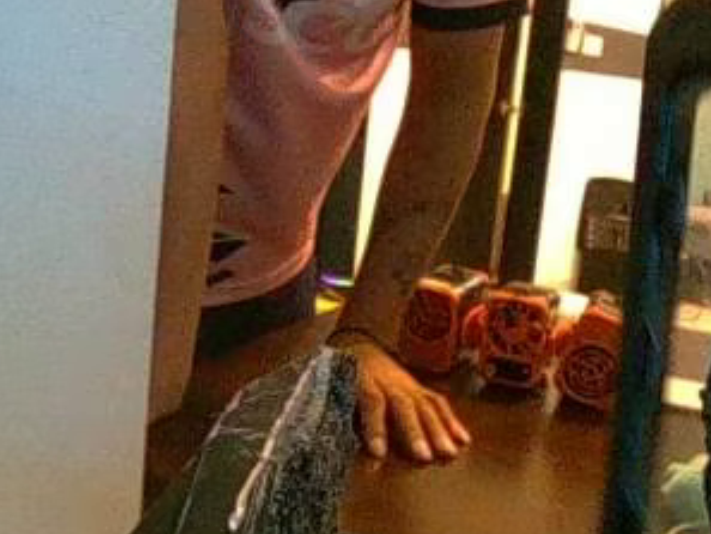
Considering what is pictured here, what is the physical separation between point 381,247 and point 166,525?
31.82 inches

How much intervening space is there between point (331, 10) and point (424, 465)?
371 mm

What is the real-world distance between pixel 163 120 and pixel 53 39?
0.08m

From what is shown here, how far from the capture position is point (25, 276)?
1.582 ft

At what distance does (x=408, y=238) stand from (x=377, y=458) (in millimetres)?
214

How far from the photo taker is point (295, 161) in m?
0.87

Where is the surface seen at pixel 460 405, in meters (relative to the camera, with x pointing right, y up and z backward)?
(0.098, -0.124, -0.884)

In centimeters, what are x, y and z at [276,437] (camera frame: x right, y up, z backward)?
(-0.7, -1.6, -9.3)

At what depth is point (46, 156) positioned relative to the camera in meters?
0.48

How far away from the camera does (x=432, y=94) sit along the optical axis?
0.86 m

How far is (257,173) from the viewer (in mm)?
870

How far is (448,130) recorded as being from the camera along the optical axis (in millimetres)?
868

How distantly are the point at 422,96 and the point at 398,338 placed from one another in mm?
225

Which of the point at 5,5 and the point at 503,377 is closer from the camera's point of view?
the point at 5,5

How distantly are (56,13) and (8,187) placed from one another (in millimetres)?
86

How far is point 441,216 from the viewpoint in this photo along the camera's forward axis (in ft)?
2.93

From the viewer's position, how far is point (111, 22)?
486 millimetres

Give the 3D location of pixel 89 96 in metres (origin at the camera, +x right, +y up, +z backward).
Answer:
(-0.131, 0.085, -0.487)

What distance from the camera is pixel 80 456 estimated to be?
1.751 feet
